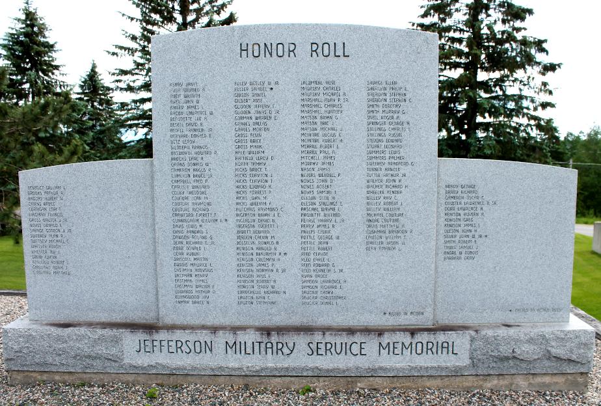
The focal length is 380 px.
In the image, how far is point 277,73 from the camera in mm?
4422

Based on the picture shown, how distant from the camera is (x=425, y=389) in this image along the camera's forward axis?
14.4 ft

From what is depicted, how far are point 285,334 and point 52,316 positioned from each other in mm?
2988

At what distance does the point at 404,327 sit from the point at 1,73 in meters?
9.10

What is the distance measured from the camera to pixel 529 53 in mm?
16219

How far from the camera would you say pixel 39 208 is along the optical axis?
15.4ft

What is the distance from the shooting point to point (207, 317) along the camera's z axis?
4633 millimetres

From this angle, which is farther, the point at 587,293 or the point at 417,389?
the point at 587,293

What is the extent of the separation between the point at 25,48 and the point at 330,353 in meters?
25.1

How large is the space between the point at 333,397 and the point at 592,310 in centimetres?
571

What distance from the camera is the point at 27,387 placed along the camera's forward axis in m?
4.46

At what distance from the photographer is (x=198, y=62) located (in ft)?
14.5

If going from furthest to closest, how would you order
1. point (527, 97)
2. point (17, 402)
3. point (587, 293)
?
point (527, 97) > point (587, 293) > point (17, 402)

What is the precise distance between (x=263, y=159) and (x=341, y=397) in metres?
2.86

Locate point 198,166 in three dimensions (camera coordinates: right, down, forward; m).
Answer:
(-1.21, -0.43, 4.50)

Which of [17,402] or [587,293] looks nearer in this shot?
[17,402]

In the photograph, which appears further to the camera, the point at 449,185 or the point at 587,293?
the point at 587,293

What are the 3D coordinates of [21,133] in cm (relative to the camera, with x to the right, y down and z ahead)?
(-656, -163, 890)

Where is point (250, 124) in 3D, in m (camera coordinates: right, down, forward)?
(-0.59, -0.92, 4.44)

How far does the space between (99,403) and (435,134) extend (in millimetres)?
4837

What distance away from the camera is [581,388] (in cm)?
440

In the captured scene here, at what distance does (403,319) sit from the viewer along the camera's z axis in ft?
15.0

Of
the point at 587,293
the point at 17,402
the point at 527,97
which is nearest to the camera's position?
the point at 17,402
